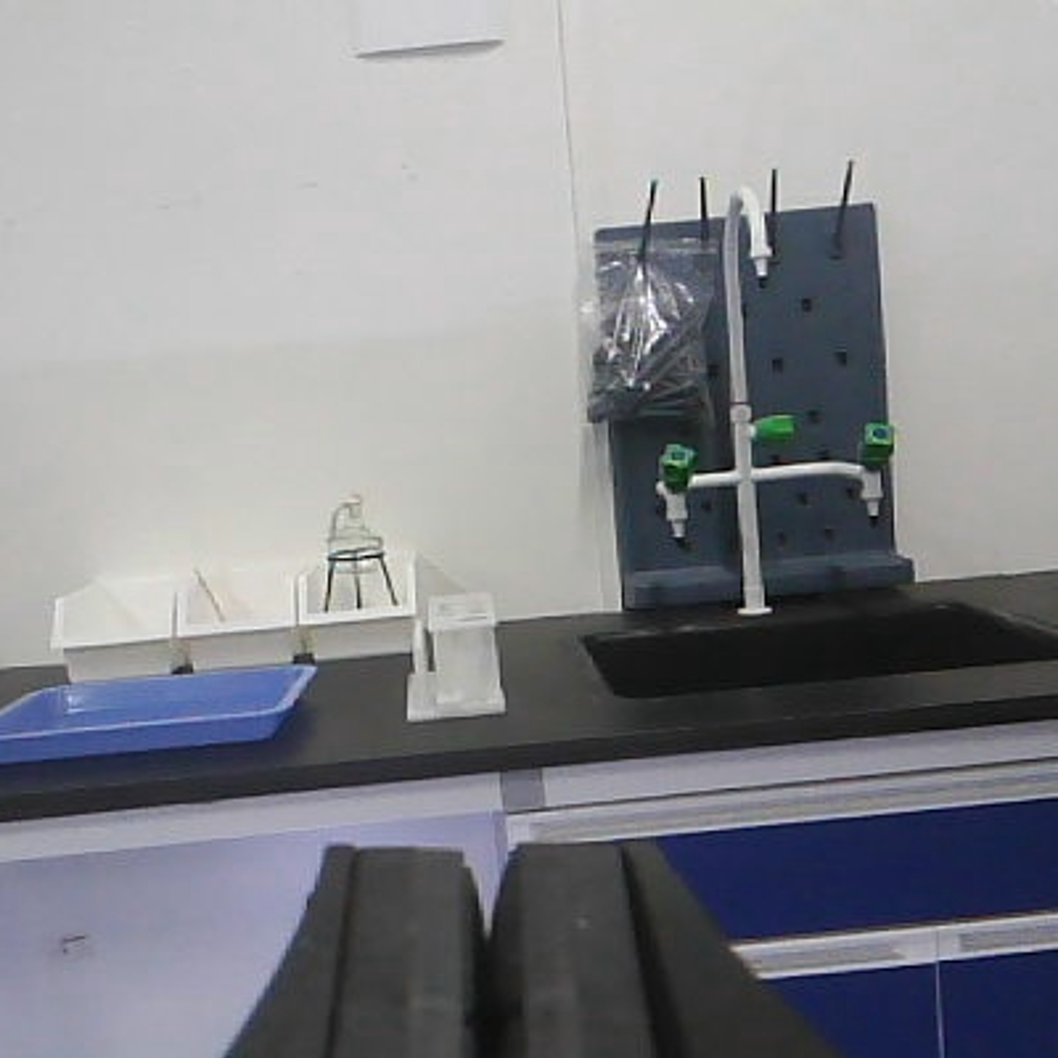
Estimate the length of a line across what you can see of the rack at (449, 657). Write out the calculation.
True size: about 8.7 cm
Edge pixels: (416, 657), (498, 657)
Apparent size = 498 - 416 = 82 px
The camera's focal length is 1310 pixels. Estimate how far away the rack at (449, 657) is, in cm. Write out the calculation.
Depth = focal length * true size / apparent size = 1310 * 8.7 / 82 = 139.0 cm
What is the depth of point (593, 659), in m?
1.56
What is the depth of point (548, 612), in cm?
192.8
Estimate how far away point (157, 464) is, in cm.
188.5
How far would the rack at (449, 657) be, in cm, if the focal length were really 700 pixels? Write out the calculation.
Depth = focal length * true size / apparent size = 700 * 8.7 / 82 = 74.3 cm
